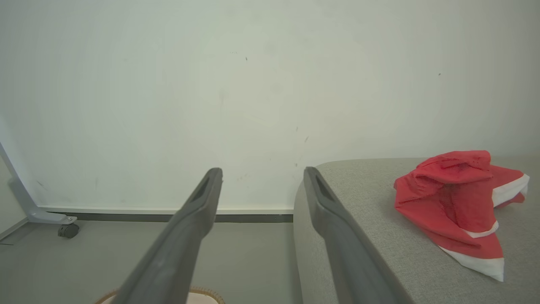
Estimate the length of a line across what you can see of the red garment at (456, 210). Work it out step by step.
Actual size ~ 13.8 cm
Opposite edges: (441, 248), (482, 150)
Size in the image = sqrt((482 - 441)**2 + (248 - 150)**2) = 106 px
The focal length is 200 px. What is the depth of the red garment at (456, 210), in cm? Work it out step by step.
Distance from the camera = focal length * actual size / size in the image = 200 * 13.8 / 106 = 26.0 cm
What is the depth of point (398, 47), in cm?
54.1
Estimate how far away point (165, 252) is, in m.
0.062
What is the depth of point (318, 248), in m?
0.358
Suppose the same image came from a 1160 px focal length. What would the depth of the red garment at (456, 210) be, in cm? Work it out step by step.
Distance from the camera = focal length * actual size / size in the image = 1160 * 13.8 / 106 = 151.0 cm
